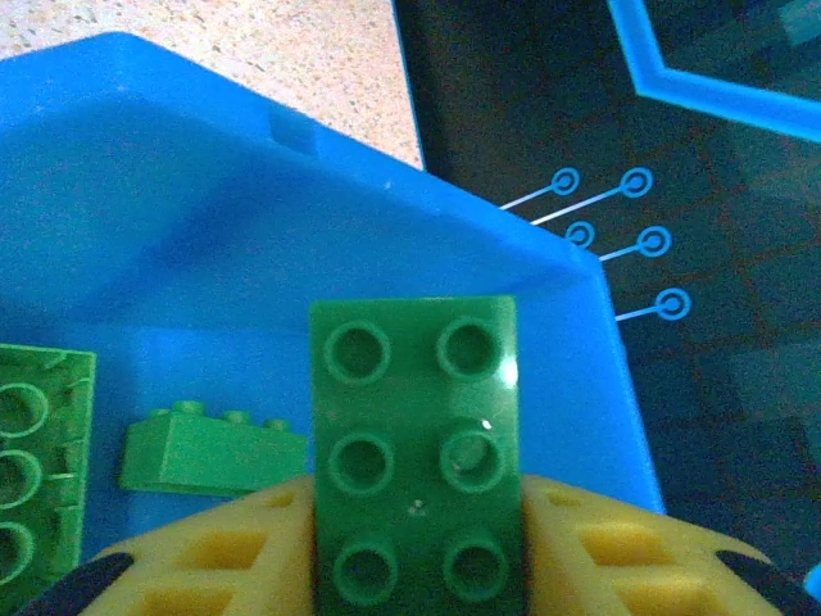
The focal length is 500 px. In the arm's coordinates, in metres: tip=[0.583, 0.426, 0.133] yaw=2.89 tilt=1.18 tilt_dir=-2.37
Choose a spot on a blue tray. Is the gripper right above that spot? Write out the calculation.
Blue tray: pixel (193, 193)
Spot straight below the gripper: (146, 523)
Offset right in the image ≈ -0.045 m, after correcting for the viewing angle (in raw pixels, the point is right of the landing spot)
Offset up in the image ≈ 0.052 m
Image right, in the arm's axes = (cos(yaw), sin(yaw)) = (cos(2.89), sin(2.89)) = (-0.969, 0.249)
Image up, in the arm's axes = (-sin(yaw), cos(yaw)) = (-0.249, -0.969)
Move = offset right × image right + offset up × image up = -0.045 × (-0.969, 0.249) + 0.052 × (-0.249, -0.969) = (0.031, -0.062) m
Goal = tip + move = (0.583, 0.426) + (0.031, -0.062) = (0.614, 0.364) m
Length of the move = √(0.031² + (-0.062)²) = 0.069 m
Lined up (within 0.02 m)? 0.069 ≥ 0.02, so no
